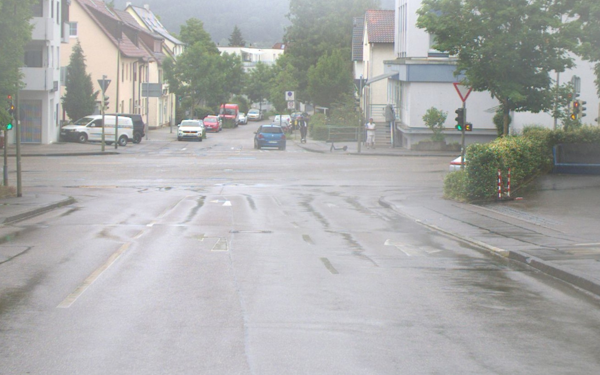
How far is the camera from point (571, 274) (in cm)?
2044

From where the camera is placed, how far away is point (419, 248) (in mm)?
24731

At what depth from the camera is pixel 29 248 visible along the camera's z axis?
75.8 ft

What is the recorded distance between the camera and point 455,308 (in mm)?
15323

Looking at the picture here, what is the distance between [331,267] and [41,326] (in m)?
7.36

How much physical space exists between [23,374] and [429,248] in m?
14.8

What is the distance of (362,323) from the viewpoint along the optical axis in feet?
46.3

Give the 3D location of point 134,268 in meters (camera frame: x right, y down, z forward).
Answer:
(-2.09, 1.01, 19.84)

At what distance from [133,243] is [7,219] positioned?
24.9 feet

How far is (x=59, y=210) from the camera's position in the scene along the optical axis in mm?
37061

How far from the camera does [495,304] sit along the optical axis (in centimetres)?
1634

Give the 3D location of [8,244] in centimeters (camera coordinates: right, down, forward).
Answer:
(-453, 87, 2431)

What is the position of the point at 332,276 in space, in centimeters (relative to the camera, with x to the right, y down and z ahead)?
(39, 107, 1900)

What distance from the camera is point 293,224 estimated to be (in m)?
30.8

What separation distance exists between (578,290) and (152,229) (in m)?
12.4

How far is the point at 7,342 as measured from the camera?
12313mm

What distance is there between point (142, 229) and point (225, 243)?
4544 mm
